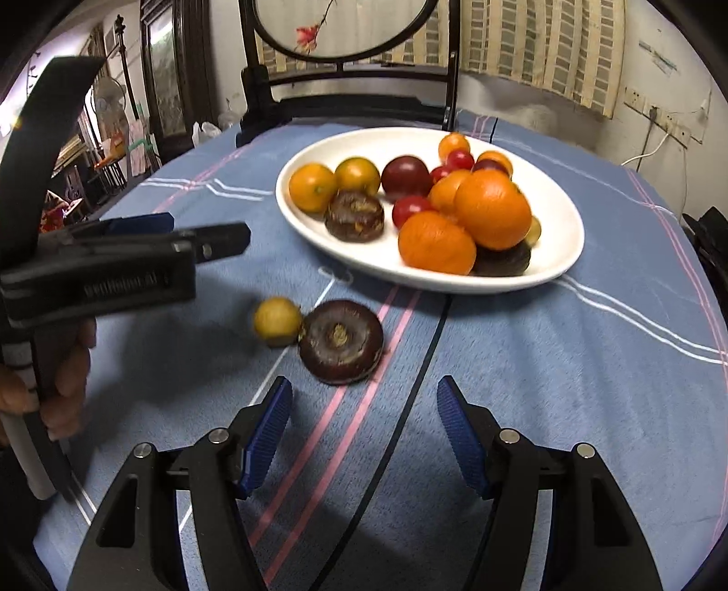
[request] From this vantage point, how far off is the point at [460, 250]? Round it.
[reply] 13 cm from the camera.
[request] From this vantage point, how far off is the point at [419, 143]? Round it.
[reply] 28 cm from the camera.
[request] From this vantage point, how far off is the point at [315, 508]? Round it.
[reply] 10 cm from the camera.
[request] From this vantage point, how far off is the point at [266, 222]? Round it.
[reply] 22 cm from the camera.
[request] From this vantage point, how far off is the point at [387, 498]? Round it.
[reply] 10 cm from the camera.
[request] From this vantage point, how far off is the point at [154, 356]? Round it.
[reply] 14 cm from the camera.
